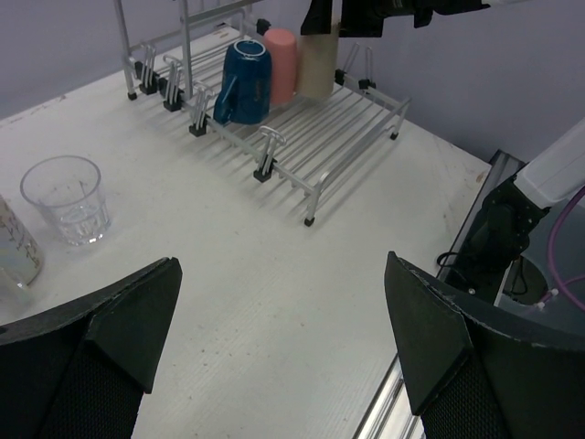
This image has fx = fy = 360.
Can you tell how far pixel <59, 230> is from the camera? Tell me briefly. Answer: 43.2 centimetres, roughly.
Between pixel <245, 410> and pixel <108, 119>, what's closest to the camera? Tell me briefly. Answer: That would be pixel <245, 410>.
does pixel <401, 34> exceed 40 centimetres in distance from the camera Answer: yes
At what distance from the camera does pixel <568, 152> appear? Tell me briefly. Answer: Around 38.4 centimetres.
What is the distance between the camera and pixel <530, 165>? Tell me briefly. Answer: 42.4 centimetres from the camera.
